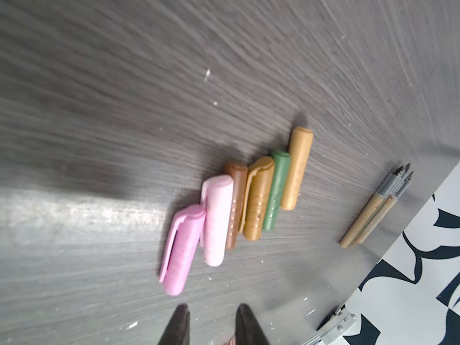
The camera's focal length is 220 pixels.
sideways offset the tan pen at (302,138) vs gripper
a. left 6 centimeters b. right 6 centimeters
b. right 6 centimeters
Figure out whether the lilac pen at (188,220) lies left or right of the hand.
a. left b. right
a. left
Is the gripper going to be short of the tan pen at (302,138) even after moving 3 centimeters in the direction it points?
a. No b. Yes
b. Yes
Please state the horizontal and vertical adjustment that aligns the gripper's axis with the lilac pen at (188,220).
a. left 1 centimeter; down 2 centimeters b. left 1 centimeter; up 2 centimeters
b. left 1 centimeter; up 2 centimeters
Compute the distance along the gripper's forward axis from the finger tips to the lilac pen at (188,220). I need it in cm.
4 centimeters
